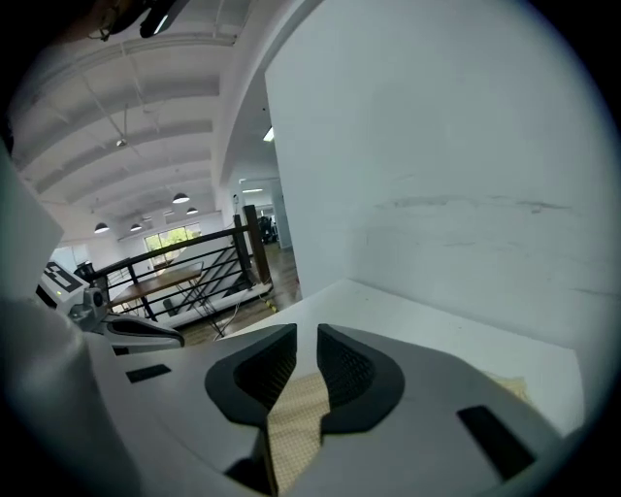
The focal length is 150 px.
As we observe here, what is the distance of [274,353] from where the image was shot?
0.248 ft

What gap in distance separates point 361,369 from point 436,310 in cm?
42.4

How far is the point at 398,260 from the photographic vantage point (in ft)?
1.29

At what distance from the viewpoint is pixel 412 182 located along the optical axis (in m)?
0.30

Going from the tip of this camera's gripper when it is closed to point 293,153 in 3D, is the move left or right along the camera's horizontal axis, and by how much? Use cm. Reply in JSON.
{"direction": "left", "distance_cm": 6.4}

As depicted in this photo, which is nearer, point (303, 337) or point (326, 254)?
point (303, 337)

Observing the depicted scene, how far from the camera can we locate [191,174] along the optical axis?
144.56 inches

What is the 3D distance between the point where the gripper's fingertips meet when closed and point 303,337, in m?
0.30

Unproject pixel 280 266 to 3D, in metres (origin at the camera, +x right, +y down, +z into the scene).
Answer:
(-0.629, 0.391, 3.414)

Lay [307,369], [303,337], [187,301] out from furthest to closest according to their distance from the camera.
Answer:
[187,301] > [303,337] > [307,369]

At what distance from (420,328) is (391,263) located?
0.20 meters

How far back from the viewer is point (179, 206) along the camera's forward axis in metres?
3.89

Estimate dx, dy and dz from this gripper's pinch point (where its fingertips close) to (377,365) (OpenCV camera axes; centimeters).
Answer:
(4.1, 0.2, -5.1)

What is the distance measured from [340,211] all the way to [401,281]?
1.055 ft

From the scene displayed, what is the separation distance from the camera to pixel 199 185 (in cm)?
391.8

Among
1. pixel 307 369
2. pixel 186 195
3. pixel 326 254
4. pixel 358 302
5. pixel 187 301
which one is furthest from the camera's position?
pixel 186 195

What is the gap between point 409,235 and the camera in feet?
1.15

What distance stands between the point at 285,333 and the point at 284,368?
25mm

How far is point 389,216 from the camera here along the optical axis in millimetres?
387

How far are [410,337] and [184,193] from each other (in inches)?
234.10

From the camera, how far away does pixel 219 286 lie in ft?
7.42

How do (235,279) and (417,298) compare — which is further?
(235,279)

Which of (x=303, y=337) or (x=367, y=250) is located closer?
(x=303, y=337)

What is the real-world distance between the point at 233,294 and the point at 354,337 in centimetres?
253.1

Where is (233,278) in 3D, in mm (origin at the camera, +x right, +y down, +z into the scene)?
(-1259, 479, 2320)

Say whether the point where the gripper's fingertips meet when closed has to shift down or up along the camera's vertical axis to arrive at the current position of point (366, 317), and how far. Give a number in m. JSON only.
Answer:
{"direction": "down", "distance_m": 0.135}

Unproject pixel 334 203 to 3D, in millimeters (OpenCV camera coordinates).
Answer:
(103, -180, 548)
